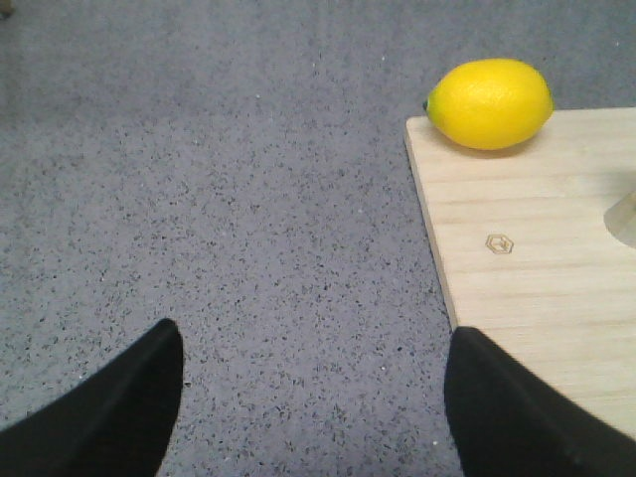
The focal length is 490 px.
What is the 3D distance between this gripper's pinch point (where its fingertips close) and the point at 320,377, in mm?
179

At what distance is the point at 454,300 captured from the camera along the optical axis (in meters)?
0.296

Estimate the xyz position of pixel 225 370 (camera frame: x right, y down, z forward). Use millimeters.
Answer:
(-55, 89, 289)

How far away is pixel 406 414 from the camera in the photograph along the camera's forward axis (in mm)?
271

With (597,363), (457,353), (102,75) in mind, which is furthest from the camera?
(102,75)

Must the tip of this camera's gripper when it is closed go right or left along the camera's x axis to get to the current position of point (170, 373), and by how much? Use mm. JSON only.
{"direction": "left", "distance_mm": 30}

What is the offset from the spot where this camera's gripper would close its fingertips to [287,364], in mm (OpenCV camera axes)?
(-18, 53, 174)

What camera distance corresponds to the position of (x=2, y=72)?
0.494 metres

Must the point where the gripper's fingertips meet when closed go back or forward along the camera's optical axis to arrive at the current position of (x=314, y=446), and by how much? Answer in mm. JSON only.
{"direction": "forward", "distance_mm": 145}

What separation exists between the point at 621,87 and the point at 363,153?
258 millimetres

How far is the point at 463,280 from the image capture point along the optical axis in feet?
0.998

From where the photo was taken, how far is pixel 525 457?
79 millimetres

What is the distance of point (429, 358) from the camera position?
29.2cm

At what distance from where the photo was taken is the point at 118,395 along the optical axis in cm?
8.0

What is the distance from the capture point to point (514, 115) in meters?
0.339

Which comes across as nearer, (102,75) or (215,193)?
(215,193)

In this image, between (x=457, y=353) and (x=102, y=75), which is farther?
(x=102, y=75)

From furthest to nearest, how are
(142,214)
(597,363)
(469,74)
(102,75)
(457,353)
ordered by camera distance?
(102,75)
(142,214)
(469,74)
(597,363)
(457,353)

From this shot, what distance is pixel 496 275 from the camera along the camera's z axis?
306 millimetres

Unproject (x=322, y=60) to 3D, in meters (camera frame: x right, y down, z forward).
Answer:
(0.004, -0.161, 0.500)

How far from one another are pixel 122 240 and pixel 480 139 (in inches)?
10.51

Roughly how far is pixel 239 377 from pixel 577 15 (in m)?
0.530

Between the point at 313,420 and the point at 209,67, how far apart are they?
0.362 meters

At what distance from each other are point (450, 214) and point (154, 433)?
0.277 m

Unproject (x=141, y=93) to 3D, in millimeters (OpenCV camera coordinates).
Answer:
(-168, -118, 467)

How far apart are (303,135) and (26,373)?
263mm

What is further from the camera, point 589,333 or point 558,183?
point 558,183
